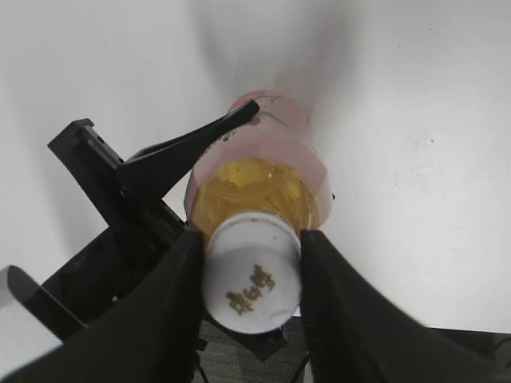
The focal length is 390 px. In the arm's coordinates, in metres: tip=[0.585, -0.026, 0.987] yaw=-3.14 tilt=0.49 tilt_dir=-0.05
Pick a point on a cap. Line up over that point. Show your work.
Cap: at (251, 275)
Spot straight below the gripper: (253, 259)
Error right in the picture ≈ 0.005 m
Error up in the picture ≈ 0.002 m
Picture right, in the arm's axes = (cos(yaw), sin(yaw)) = (cos(-3.14), sin(-3.14)) = (-1.000, -0.002)
Picture up, in the arm's axes = (-sin(yaw), cos(yaw)) = (0.002, -1.000)
Move = error right × picture right + error up × picture up = 0.005 × (-1.000, -0.002) + 0.002 × (0.002, -1.000) = (-0.005, -0.002) m
New position = tip + move = (0.585, -0.026) + (-0.005, -0.002) = (0.580, -0.028) m
Length of the move = √((-0.005)² + (-0.002)²) = 0.005 m
Already lined up (within 0.02 m)? 0.005 < 0.02, so yes
